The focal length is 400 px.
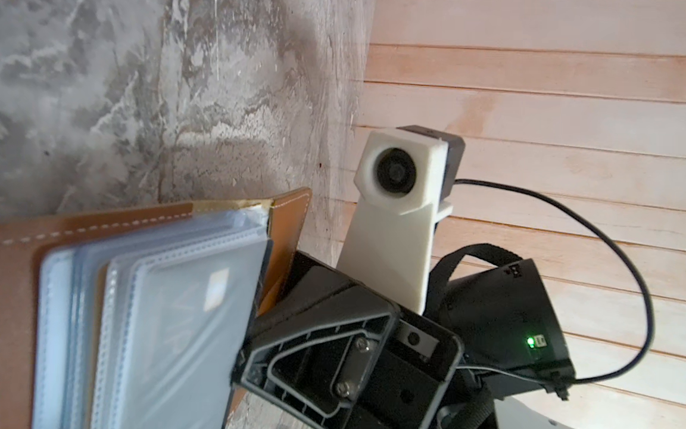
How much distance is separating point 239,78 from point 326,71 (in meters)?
0.181

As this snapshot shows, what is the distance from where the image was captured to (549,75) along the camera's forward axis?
670mm

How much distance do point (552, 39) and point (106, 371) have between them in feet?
2.392

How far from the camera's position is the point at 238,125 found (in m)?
0.175

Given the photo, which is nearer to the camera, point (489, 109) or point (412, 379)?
point (412, 379)

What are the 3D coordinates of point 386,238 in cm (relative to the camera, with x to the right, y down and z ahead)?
(2.0, 1.2, 21.0)

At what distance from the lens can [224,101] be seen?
0.158 metres

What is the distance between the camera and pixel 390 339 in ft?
0.645

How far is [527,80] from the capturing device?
2.208ft

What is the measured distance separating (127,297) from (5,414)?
0.031m

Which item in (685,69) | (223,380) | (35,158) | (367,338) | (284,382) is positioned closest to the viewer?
(35,158)

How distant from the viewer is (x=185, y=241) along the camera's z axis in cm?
10.1

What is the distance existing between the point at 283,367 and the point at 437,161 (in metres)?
0.107

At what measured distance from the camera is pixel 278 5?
0.206 m

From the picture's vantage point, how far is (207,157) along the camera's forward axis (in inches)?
5.87

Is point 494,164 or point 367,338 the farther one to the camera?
point 494,164

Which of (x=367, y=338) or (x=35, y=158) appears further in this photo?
(x=367, y=338)

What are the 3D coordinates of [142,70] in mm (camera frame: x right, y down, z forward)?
(-55, -37, 104)

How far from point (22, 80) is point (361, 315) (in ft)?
0.469

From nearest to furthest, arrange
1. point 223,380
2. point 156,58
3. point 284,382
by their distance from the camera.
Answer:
point 156,58 < point 223,380 < point 284,382

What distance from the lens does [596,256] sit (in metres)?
0.683

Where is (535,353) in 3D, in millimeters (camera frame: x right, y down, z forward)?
(104, 73, 246)

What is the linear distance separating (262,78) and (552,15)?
606 millimetres
